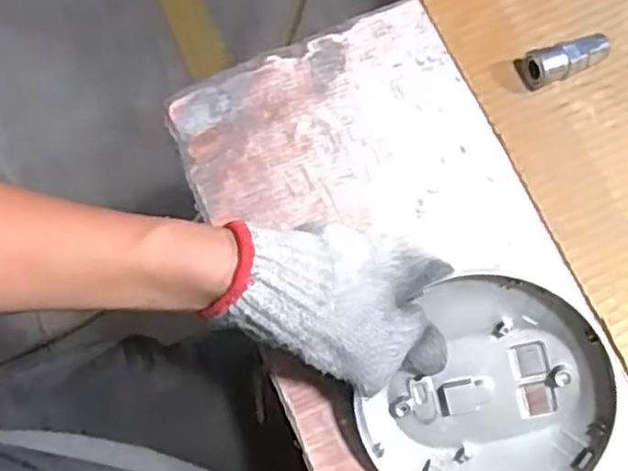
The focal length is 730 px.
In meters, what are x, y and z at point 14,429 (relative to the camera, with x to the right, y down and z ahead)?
(-0.194, 0.127, 0.487)

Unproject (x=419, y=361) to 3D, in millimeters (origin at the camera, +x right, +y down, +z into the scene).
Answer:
(57, 68, 382)

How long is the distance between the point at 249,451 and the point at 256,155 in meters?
0.209

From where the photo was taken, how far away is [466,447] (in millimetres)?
397

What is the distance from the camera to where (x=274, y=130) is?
47.2 cm

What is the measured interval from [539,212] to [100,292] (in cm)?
26.1

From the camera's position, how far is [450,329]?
1.275 feet

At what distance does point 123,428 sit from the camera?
502 millimetres

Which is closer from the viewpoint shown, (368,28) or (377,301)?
(377,301)

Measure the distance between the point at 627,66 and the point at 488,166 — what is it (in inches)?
4.53

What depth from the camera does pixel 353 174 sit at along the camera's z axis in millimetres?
461

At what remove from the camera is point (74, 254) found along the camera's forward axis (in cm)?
35.7

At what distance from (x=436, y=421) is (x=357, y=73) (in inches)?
9.04

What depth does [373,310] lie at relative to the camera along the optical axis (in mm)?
353

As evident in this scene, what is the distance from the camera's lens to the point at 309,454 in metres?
0.412

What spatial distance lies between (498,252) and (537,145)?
0.078 meters

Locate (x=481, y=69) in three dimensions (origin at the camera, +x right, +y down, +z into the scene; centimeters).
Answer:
(11.1, -10.9, 47.5)

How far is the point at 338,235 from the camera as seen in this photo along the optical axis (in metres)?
0.372

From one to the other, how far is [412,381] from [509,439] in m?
0.063
